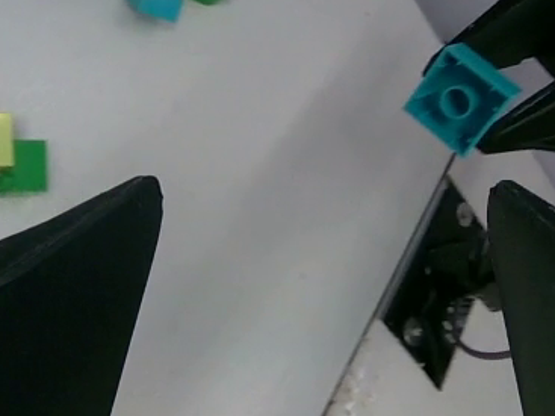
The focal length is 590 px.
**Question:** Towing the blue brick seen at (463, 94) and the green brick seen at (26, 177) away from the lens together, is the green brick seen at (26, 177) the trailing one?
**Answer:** no

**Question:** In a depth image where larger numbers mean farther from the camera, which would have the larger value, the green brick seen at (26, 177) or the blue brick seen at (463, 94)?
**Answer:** the green brick

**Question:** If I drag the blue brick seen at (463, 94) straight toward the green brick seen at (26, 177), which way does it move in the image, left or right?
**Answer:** left

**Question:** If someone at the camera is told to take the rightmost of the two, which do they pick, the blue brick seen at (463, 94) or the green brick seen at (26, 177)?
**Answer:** the blue brick

